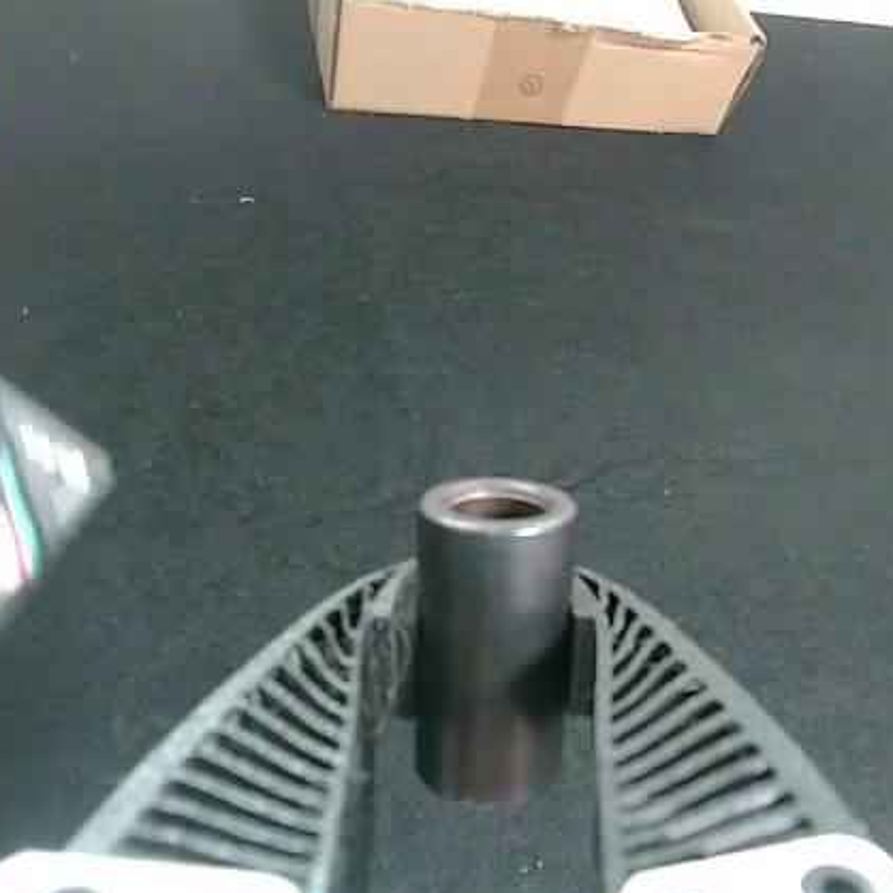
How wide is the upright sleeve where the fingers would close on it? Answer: 0.8 inches
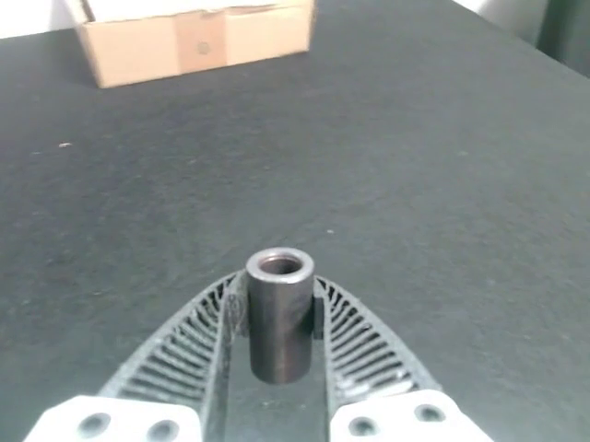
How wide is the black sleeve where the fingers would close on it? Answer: 0.8 inches
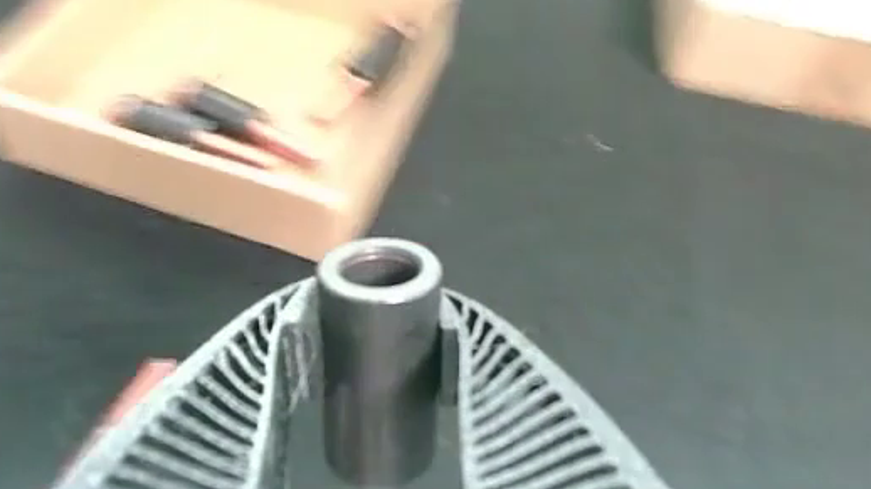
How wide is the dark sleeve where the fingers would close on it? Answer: 0.7 inches
